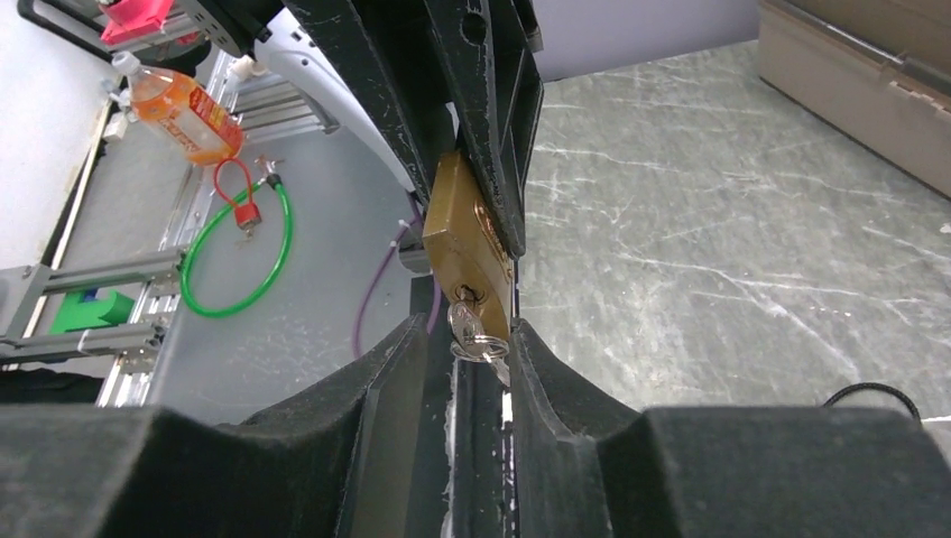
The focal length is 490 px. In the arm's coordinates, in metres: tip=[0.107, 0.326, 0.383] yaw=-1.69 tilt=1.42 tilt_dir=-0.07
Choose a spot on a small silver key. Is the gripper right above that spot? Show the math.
Small silver key: pixel (477, 348)
Spot straight below the gripper: (476, 341)
Gap right in the image ≈ 0.000 m
Gap up in the image ≈ -0.002 m
Image right, in the arm's axes = (cos(yaw), sin(yaw)) = (cos(-1.69), sin(-1.69)) = (-0.119, -0.993)
Image up, in the arm's axes = (-sin(yaw), cos(yaw)) = (0.993, -0.119)
Move = gap right * image right + gap up * image up = 0.000 * (-0.119, -0.993) + (-0.002) * (0.993, -0.119) = (-0.002, 0.000) m
New position = tip + move = (0.107, 0.326) + (-0.002, 0.000) = (0.105, 0.326) m
Distance to move = sqrt((-0.002)^2 + 0.000^2) = 0.002 m
Lined up (within 0.02 m)? 0.002 < 0.02, so yes
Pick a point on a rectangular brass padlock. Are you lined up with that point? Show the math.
Rectangular brass padlock: pixel (470, 260)
Spot straight below the gripper: (476, 341)
Gap right in the image ≈ 0.004 m
Gap up in the image ≈ 0.019 m
Image right, in the arm's axes = (cos(yaw), sin(yaw)) = (cos(-1.69), sin(-1.69)) = (-0.119, -0.993)
Image up, in the arm's axes = (-sin(yaw), cos(yaw)) = (0.993, -0.119)
Move = gap right * image right + gap up * image up = 0.004 * (-0.119, -0.993) + 0.019 * (0.993, -0.119) = (0.018, -0.006) m
New position = tip + move = (0.107, 0.326) + (0.018, -0.006) = (0.125, 0.320) m
Distance to move = sqrt(0.018^2 + (-0.006)^2) = 0.019 m
Lined up (within 0.02 m)? 0.019 < 0.02, so yes
